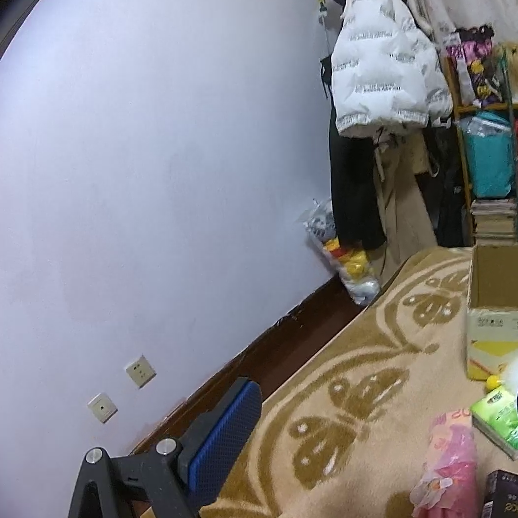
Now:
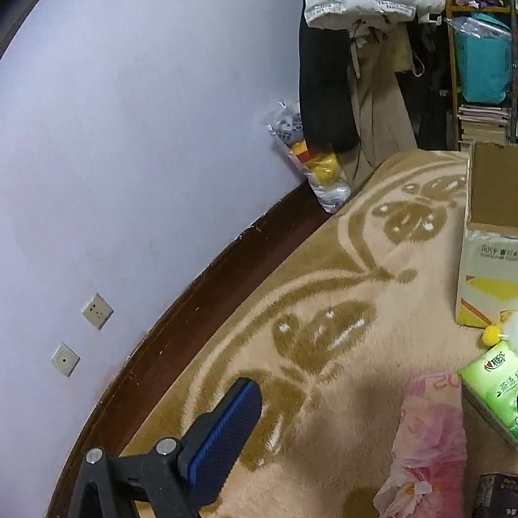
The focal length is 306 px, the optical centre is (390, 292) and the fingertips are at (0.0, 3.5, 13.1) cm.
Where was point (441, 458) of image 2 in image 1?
[458, 460]
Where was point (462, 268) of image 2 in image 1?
[468, 336]
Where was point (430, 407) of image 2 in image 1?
[450, 429]
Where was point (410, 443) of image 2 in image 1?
[436, 454]
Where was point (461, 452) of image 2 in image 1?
[472, 456]
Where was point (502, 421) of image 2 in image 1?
[501, 436]
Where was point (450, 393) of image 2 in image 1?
[464, 420]
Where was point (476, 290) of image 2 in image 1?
[479, 351]
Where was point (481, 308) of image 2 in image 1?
[484, 363]
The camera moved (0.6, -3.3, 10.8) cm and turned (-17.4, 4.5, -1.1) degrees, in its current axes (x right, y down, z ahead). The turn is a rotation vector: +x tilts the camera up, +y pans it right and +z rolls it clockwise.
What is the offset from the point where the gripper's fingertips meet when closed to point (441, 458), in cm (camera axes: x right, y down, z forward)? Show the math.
Match in image 1: (458, 460)
Lens distortion: too large to triangulate
Depth ≈ 17.4 cm
Right of the camera ≈ 3.3 cm
Down from the camera ≈ 10.7 cm
Offset = (right, down, depth) − fingertips = (3.3, 10.7, 17.4) − (0.0, 3.5, 13.1) = (3.3, 7.2, 4.3) cm
If I closed now, would that point be between the fingertips? no
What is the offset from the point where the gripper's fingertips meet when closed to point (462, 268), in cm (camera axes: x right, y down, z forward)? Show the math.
Match in image 1: (468, 336)
Lens distortion: too large to triangulate
Depth ≈ 21.2 cm
Right of the camera = (x − centre x) × depth / focal length = (462 − 390) × 21.2 / 306 = 5.0 cm
Down from the camera = (y − centre y) × depth / focal length = (268 − 292) × 21.2 / 306 = -1.7 cm
Offset = (right, down, depth) − fingertips = (5.0, -1.7, 21.2) − (0.0, 3.5, 13.1) = (5.0, -5.2, 8.1) cm
If I closed now, would that point be between the fingertips? no
